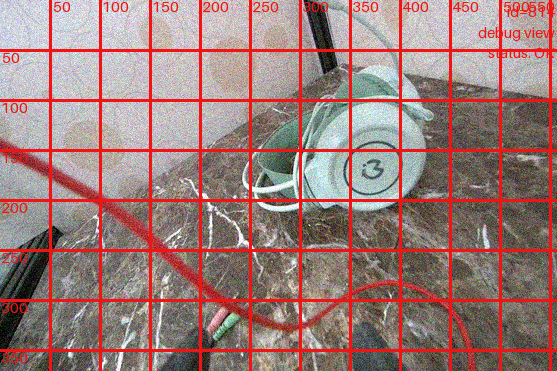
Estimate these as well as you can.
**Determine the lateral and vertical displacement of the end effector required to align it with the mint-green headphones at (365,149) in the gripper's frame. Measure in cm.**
7.5 right, 1.2 up

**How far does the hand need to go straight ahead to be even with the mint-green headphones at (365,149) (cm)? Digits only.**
15.5

